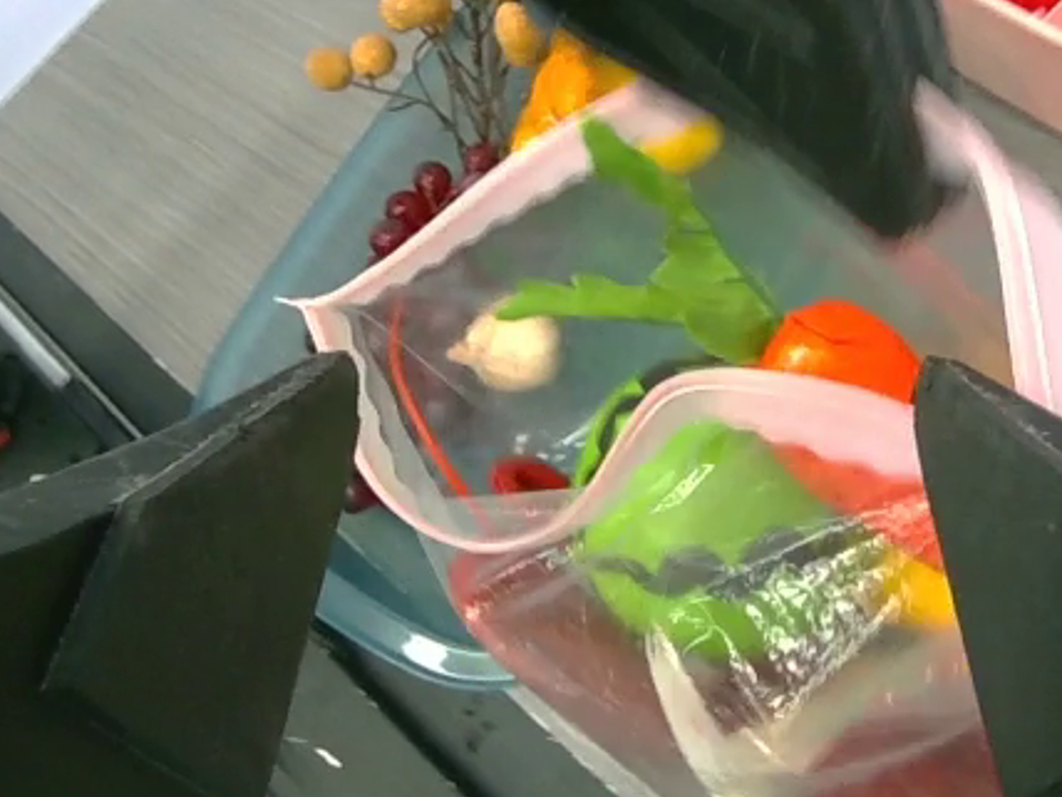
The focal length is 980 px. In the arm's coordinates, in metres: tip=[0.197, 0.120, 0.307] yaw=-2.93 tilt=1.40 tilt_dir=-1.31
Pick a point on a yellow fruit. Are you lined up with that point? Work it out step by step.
Yellow fruit: at (328, 65)
Where the gripper would land if it went straight down: (713, 484)
Gap right in the image ≈ -0.226 m
Gap up in the image ≈ 0.279 m
Image right, in the arm's axes = (cos(yaw), sin(yaw)) = (cos(-2.93), sin(-2.93)) = (-0.978, -0.210)
Image up, in the arm's axes = (-sin(yaw), cos(yaw)) = (0.210, -0.978)
Move = gap right × image right + gap up × image up = -0.226 × (-0.978, -0.210) + 0.279 × (0.210, -0.978) = (0.280, -0.225) m
New position = tip + move = (0.197, 0.120) + (0.280, -0.225) = (0.477, -0.105) m
Length of the move = √(0.280² + (-0.225)²) = 0.359 m
Lined up (within 0.02 m)? 0.359 ≥ 0.02, so no
